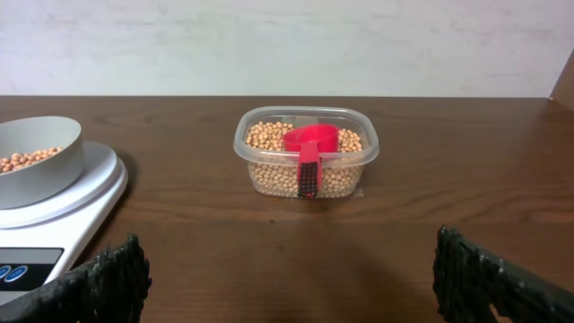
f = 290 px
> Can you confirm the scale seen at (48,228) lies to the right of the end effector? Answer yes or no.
no
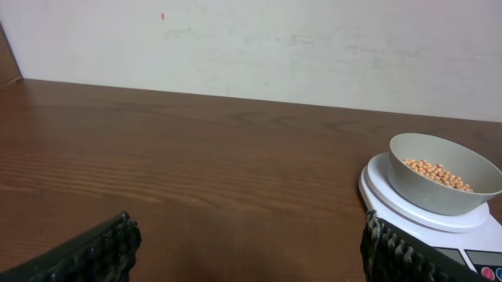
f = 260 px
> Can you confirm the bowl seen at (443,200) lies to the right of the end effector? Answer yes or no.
yes
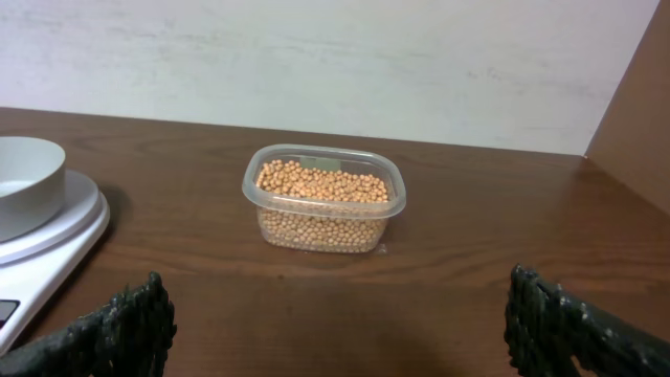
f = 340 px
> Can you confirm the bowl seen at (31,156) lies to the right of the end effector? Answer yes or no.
no
